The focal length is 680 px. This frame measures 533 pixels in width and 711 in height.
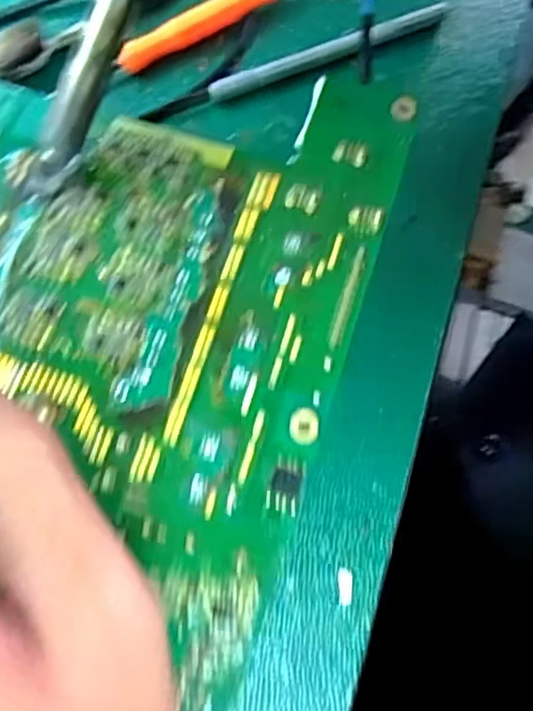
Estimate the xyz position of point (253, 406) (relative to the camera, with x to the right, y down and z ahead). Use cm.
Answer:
(-0.4, 1.4, 18.0)

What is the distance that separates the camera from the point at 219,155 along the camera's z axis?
197 millimetres

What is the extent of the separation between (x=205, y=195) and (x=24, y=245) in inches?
2.09

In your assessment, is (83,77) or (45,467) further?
(83,77)

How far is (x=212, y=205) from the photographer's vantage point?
0.193 metres

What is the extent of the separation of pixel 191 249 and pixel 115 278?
2.2 cm

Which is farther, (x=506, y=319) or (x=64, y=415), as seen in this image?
(x=506, y=319)

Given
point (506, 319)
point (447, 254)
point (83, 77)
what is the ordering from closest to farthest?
point (83, 77) → point (447, 254) → point (506, 319)

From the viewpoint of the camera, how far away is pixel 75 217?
0.624 ft

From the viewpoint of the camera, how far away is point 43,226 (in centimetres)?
18.9

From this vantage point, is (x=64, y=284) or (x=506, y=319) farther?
(x=506, y=319)

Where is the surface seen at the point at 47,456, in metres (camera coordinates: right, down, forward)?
(-0.036, 0.017, 0.110)

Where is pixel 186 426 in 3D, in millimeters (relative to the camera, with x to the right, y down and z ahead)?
(-21, 19, 176)

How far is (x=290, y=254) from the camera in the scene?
189 mm

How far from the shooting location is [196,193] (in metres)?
0.193

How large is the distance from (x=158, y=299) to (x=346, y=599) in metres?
0.112

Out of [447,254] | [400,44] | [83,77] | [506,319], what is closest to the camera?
[83,77]

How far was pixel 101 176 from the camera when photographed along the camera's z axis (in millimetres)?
195

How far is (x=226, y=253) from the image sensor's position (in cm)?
18.9

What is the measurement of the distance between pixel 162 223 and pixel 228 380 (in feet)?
0.161

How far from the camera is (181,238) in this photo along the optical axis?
0.190 m

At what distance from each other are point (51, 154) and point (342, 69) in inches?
6.01

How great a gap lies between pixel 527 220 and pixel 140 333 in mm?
896
